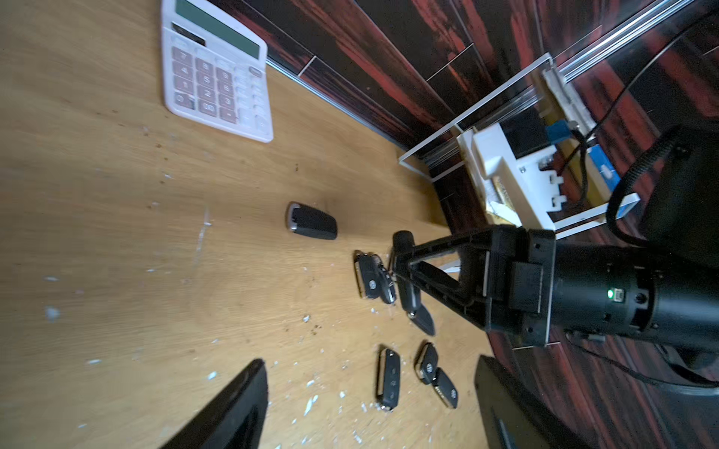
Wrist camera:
Which side edge of the frame is the white calculator at pixel (x=213, y=52) farthest from: right or left? right
If the photo were a map with north at the top, would the black flip car key at pixel (x=425, y=368) be north of the white calculator at pixel (x=213, y=52)? no
To check whether a tray fits between them, you run a ruler from the white calculator at pixel (x=213, y=52) toward the black flip car key at pixel (x=425, y=368). Which way in the picture does it point, right or left? right
If a level laser beam moves upward across the image from its bottom, which of the white calculator at pixel (x=213, y=52) or the black key fob at pixel (x=388, y=376) does it cross first? the black key fob
Would it be wrong to say the gripper is to the right of the black flip car key at pixel (x=425, y=368) in the wrist camera image? yes
